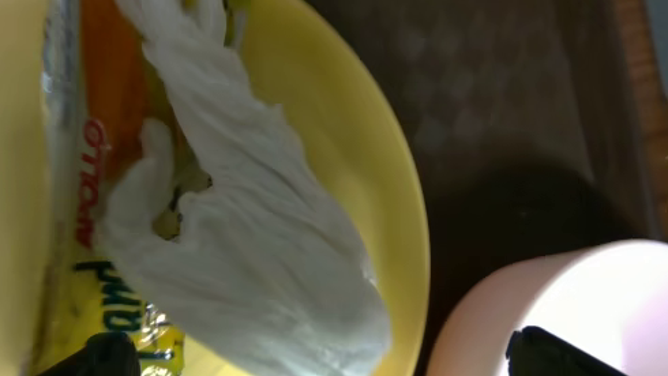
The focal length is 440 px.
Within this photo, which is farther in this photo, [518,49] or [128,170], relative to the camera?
[518,49]

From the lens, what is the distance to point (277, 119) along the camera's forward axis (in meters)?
0.110

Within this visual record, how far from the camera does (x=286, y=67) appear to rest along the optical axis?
0.434 ft

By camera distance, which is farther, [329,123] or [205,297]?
[329,123]

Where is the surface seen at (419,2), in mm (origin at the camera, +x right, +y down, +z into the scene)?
(32, -69, 167)

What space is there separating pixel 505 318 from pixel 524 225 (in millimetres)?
66

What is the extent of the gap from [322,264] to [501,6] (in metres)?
0.133

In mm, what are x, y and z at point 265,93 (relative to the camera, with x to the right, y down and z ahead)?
(-21, -29, 136)

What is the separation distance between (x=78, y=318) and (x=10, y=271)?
35 mm

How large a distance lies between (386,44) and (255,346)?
0.112 m

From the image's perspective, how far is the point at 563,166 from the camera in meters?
0.185

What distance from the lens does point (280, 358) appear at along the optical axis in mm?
111

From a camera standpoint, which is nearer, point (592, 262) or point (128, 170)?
point (128, 170)

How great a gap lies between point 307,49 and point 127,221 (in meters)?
0.068

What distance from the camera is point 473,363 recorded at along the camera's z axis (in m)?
0.124

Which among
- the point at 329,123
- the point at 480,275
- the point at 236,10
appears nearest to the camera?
the point at 236,10

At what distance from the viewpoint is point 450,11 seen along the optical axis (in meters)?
0.171

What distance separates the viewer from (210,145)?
0.340 ft

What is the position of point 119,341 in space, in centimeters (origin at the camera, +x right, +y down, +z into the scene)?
(-4.5, 3.2, 9.0)

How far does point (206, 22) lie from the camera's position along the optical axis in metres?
0.104

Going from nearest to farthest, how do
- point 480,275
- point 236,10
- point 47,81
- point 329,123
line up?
point 47,81 → point 236,10 → point 329,123 → point 480,275

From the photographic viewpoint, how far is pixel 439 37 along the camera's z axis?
0.169 m

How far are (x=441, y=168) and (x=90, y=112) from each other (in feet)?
0.383
